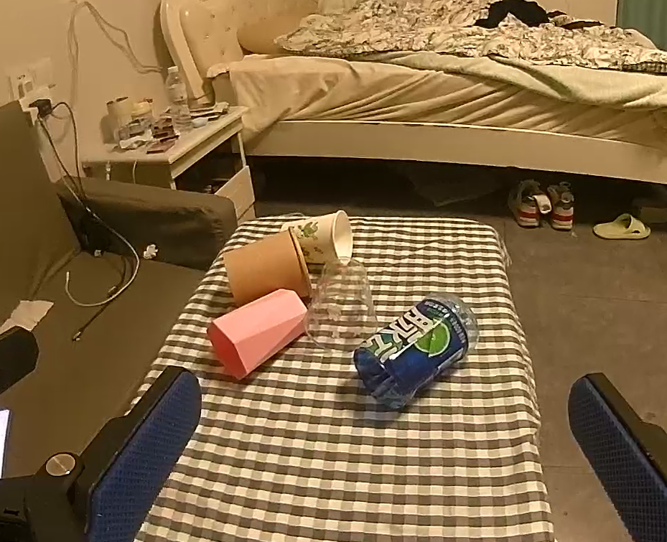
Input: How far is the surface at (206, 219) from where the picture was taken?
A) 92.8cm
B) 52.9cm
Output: A)
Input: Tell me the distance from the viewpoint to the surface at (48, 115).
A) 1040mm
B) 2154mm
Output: A)
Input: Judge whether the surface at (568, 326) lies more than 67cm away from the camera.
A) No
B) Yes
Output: B)
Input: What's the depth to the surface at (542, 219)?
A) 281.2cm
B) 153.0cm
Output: B)
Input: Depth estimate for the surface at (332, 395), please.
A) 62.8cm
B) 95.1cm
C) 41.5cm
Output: C)
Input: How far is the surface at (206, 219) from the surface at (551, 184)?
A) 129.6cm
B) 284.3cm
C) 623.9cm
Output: A)
